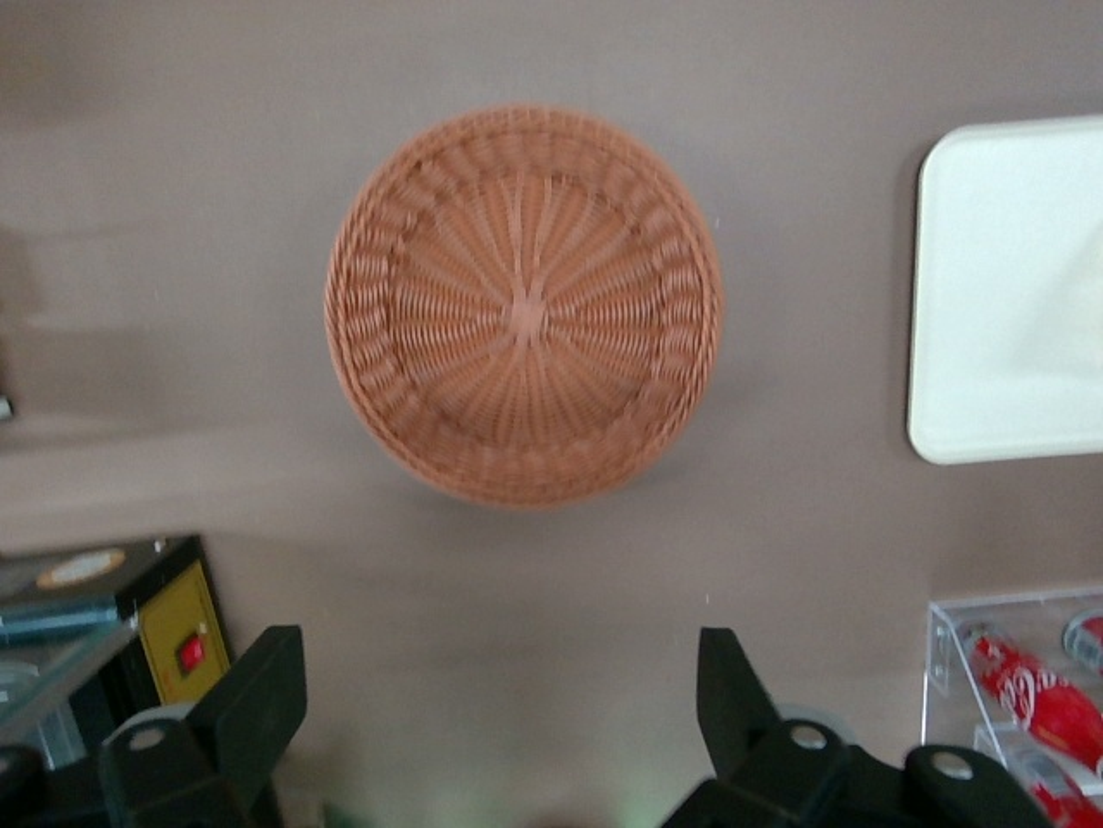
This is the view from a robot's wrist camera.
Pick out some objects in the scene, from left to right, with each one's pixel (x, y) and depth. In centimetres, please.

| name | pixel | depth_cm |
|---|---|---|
| clear plastic container | [40, 673] | 43.2 |
| black and yellow box | [93, 637] | 46.8 |
| round wicker basket | [524, 304] | 53.3 |
| clear plastic container | [957, 711] | 62.8 |
| white plastic tray | [1007, 357] | 55.3 |
| red soda bottle | [1043, 702] | 51.3 |

